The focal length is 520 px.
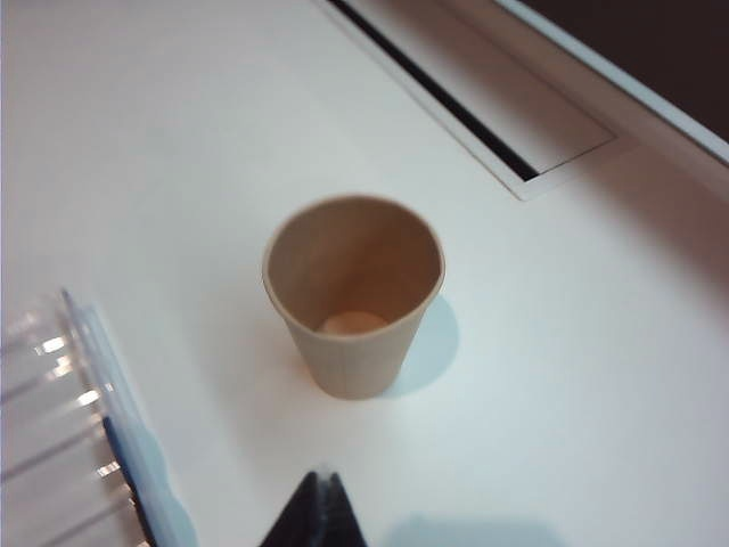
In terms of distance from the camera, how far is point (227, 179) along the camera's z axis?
1.205ft

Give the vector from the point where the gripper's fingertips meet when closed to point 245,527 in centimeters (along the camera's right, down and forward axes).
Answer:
(-4.8, 7.8, 13.9)

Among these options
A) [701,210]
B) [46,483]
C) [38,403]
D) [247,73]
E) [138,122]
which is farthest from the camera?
[247,73]

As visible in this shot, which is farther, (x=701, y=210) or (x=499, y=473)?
(x=701, y=210)

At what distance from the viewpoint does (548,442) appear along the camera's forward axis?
261mm

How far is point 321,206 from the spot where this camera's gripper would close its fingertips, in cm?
15.1

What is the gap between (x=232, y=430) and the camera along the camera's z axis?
261mm

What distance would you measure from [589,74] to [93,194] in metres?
0.41

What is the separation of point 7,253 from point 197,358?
0.15 m

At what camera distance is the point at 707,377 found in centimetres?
28.3

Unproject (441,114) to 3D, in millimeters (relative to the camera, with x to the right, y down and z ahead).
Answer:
(56, -126, 414)

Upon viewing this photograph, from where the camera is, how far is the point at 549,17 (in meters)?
0.45

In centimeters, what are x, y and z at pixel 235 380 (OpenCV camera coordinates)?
(-7.3, 5.8, 27.7)

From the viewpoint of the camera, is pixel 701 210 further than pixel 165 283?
Yes

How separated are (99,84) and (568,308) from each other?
0.40 meters

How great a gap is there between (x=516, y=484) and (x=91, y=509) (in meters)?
0.20

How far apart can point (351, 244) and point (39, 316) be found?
0.624 ft

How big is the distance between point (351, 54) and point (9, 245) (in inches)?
12.05

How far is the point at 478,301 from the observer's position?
1.016ft

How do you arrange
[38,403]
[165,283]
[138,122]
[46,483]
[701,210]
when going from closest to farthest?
[46,483]
[38,403]
[165,283]
[701,210]
[138,122]

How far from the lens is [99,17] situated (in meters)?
0.49

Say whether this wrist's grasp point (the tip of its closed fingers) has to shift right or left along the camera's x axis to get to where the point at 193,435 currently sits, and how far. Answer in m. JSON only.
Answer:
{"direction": "left", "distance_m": 0.080}

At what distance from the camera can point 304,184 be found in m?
0.37

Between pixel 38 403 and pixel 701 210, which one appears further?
pixel 701 210

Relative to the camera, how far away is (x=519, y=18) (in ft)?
1.63

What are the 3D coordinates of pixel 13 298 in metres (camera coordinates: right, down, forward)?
(-0.210, 0.015, 0.306)

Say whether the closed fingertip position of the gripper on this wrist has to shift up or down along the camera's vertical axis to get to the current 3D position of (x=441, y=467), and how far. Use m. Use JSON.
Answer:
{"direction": "down", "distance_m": 0.058}
